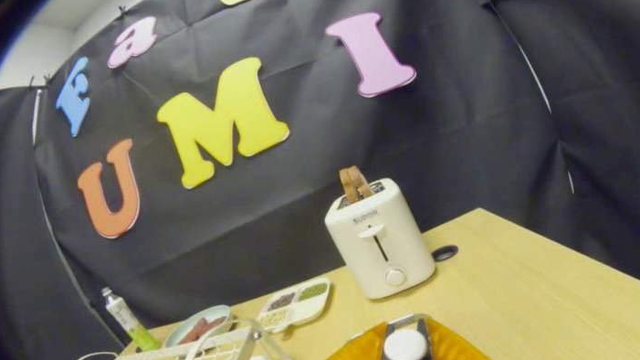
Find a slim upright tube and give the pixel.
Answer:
[126, 320]

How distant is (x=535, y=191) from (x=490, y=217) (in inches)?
11.40

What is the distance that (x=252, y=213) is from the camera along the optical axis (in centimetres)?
76.3

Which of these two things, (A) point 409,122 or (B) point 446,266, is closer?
(B) point 446,266

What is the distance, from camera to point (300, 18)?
2.613ft

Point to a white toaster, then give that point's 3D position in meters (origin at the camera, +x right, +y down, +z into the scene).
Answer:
(379,242), at (0.078, 0.096, 0.381)

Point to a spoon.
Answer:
[404, 349]

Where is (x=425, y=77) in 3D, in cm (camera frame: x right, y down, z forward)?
(26.9, -33.2, 72.9)

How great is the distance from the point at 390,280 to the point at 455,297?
3.85 inches

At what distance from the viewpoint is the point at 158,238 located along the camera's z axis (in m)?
0.783

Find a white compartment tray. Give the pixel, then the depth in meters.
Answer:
(295, 304), 0.504 meters

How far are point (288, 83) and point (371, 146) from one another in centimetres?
31.1

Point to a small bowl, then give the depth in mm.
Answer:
(198, 324), 587 mm

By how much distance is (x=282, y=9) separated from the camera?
80.6 cm

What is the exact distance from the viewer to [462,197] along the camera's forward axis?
705 millimetres

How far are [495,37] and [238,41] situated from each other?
77.6 cm

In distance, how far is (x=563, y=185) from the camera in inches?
24.64

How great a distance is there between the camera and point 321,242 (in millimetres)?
738

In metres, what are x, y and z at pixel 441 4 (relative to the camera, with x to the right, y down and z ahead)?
(0.317, -0.655, 0.713)

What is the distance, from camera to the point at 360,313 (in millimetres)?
380

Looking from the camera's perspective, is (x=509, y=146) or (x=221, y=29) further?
(x=221, y=29)
